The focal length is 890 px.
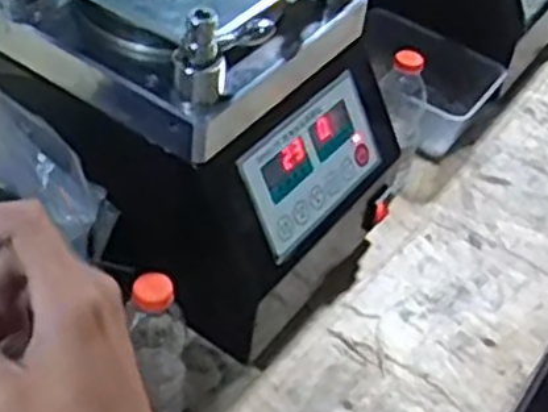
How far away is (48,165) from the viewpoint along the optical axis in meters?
0.636

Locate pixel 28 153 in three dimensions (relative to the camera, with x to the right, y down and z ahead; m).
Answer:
(-0.179, -0.039, 0.647)

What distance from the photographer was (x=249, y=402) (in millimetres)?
706

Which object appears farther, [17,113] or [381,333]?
[381,333]

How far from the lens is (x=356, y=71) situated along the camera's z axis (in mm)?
716

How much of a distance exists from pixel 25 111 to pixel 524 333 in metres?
0.456

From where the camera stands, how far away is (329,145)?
70.6 cm

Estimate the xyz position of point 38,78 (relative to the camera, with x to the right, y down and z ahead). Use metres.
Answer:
(-0.174, -0.095, 0.654)

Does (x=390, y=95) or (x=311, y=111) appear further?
(x=390, y=95)

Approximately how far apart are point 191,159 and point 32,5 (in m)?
0.172

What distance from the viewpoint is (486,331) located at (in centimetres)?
77.9

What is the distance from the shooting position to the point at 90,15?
2.105ft

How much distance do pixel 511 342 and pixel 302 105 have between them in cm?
28.1

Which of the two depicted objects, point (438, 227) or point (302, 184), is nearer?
point (302, 184)

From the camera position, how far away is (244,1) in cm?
61.9

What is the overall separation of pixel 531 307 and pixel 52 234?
53.9 centimetres

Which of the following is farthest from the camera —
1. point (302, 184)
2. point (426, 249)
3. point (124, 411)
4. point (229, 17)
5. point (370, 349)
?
point (426, 249)

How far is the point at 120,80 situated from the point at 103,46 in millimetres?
53

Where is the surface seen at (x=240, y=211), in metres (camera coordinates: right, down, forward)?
(-0.024, 0.003, 0.631)

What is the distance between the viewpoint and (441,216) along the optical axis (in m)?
0.874

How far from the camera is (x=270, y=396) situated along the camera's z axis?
70.8cm

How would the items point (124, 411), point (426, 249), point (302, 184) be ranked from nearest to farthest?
point (124, 411), point (302, 184), point (426, 249)

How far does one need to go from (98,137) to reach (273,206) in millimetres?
139
